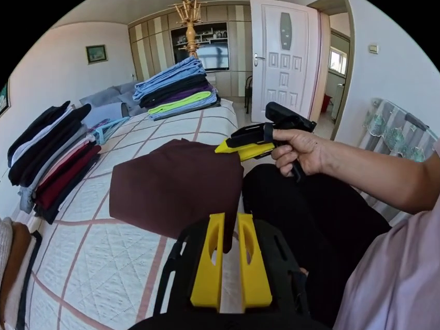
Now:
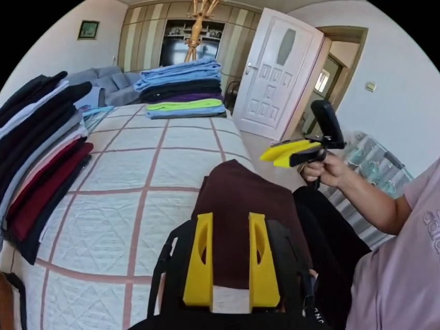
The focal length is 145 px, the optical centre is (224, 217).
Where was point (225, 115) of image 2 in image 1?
[218, 104]
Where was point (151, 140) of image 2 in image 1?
[144, 136]
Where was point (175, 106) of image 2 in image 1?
[171, 106]
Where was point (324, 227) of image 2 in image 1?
[308, 189]
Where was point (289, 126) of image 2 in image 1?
[313, 110]
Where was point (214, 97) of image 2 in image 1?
[203, 90]
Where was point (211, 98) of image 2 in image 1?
[201, 91]
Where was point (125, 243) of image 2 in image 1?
[100, 202]
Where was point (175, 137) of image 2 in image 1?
[164, 130]
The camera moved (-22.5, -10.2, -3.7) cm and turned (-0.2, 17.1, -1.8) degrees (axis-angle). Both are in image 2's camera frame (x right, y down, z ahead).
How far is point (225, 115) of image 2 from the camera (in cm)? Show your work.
In image 1: (218, 104)
Lens distortion: too large to triangulate
Depth by eye ≈ 71.7 cm
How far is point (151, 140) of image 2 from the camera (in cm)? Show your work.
In image 1: (144, 136)
Lens distortion: too large to triangulate
Depth by eye ≈ 44.9 cm
